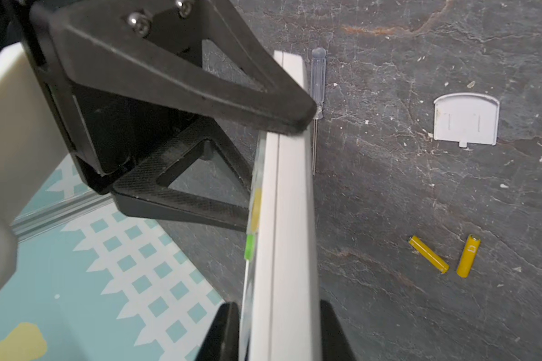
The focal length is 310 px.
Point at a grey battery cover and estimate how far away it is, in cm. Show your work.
Position in the image: (466, 118)
Edge pixels: (465, 147), (467, 92)
Apparent size = sqrt((467 - 465)^2 + (147 - 92)^2) = 55 px
Actual size ≈ 4.7 cm
Distance = focal length * actual size / apparent size = 310 * 4.7 / 55 = 26.5 cm
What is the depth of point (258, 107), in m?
0.10
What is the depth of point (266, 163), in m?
0.09
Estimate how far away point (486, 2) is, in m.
0.25
